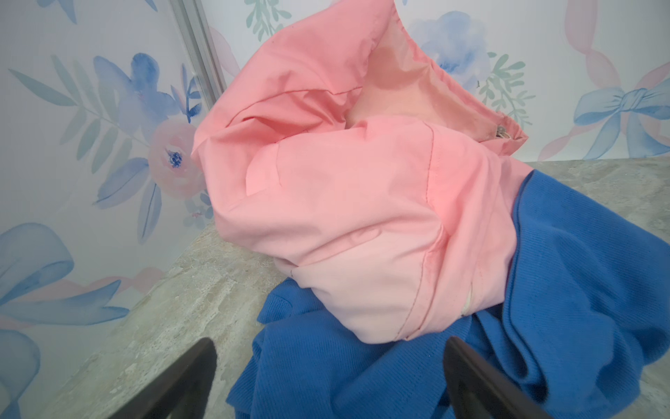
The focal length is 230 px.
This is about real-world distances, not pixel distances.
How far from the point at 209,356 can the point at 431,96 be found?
14.41 inches

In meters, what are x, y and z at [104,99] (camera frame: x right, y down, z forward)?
(-0.275, -0.129, 0.285)

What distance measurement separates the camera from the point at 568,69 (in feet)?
1.19

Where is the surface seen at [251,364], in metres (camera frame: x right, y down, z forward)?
(-0.056, 0.100, 0.165)

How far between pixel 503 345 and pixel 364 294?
0.10 metres

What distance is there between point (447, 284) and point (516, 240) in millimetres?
75

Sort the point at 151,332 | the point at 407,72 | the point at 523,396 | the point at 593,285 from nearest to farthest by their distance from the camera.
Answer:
the point at 523,396
the point at 593,285
the point at 151,332
the point at 407,72

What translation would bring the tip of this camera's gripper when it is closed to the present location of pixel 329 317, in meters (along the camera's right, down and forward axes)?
(0.000, 0.023, 0.083)

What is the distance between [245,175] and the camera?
215 mm

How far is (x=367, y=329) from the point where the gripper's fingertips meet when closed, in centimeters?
6.7

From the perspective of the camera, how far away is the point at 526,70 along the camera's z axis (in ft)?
1.22

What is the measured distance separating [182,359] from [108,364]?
22.0cm

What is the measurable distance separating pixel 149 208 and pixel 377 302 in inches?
13.89

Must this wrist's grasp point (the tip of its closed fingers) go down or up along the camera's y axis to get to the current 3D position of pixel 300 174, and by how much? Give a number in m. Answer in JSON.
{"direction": "up", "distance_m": 0.079}

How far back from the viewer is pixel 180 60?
0.39 m

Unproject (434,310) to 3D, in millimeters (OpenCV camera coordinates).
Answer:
(64, 57, 145)

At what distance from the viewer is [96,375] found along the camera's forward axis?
20.7 cm

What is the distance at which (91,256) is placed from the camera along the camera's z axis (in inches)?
10.60

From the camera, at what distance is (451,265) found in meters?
0.15

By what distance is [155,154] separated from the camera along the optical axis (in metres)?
0.35

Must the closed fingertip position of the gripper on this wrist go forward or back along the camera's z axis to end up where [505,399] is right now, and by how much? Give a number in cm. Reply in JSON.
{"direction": "back", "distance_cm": 3.1}

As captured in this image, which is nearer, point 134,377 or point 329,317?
point 329,317

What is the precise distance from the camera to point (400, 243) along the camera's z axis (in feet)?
0.52

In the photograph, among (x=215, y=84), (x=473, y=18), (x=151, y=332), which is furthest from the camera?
(x=215, y=84)

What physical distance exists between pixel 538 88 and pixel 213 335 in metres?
0.56

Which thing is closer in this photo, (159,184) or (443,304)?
(443,304)
